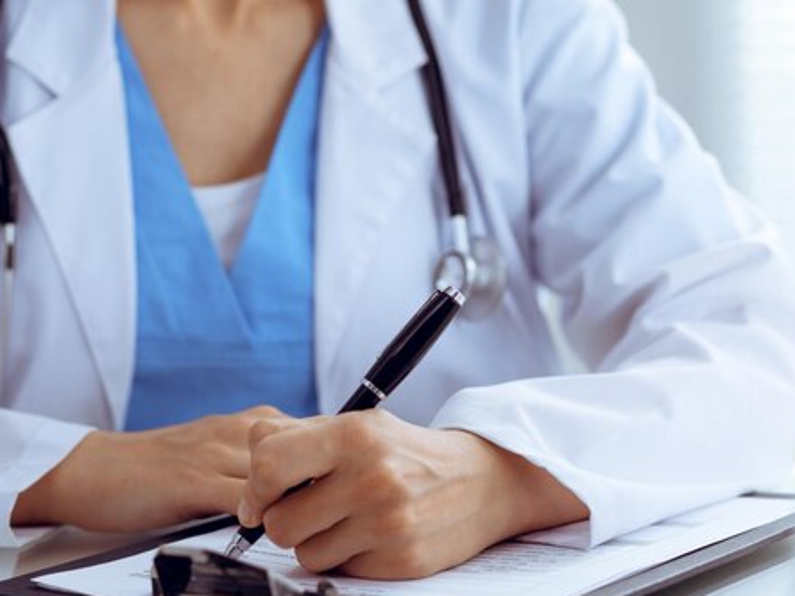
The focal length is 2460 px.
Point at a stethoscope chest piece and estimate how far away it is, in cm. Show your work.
Pixel: (473, 276)
Endpoints: (468, 238), (486, 317)
Apparent size = √((486 - 468)² + (317 - 238)²) = 81 px
Real size ≈ 4.2 cm
Depth = focal length × real size / apparent size = 2460 × 4.2 / 81 = 127.6 cm
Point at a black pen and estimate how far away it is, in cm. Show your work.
Pixel: (384, 378)
Endpoints: (233, 557), (455, 292)
Apparent size = √((455 - 233)² + (557 - 292)²) = 346 px
Real size ≈ 13.1 cm
Depth = focal length × real size / apparent size = 2460 × 13.1 / 346 = 93.1 cm
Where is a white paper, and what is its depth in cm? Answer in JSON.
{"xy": [477, 578], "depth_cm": 90.1}
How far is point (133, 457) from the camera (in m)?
1.078
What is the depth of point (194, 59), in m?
1.326
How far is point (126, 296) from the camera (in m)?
1.266
